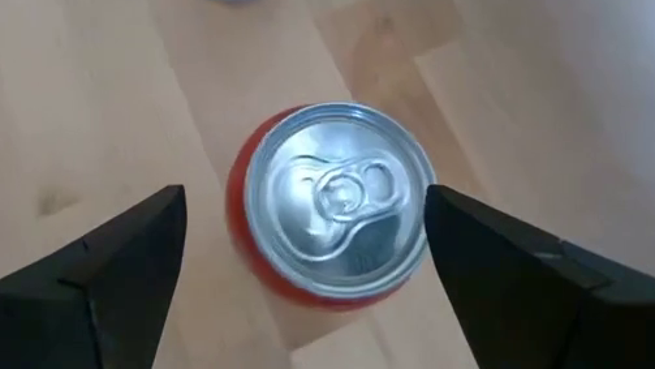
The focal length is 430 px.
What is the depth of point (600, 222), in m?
0.247
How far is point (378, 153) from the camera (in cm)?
12.2
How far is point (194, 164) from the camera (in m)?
0.238
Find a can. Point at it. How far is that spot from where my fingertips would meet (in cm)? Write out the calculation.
Where the fingertips would meet: pixel (309, 206), depth ≈ 10.9 cm
Can: pixel (332, 175), depth ≈ 12.0 cm
Forward = object depth - fingertip depth = 12.0 - 10.9 = 1.1 cm
Right of the fingertips ≈ 0.8 cm
Down from the fingertips ≈ -0.7 cm
Straight-line distance = √(forward² + right² + down²) = √(1.1² + 0.8² + (-0.7)²) = 1.5 cm
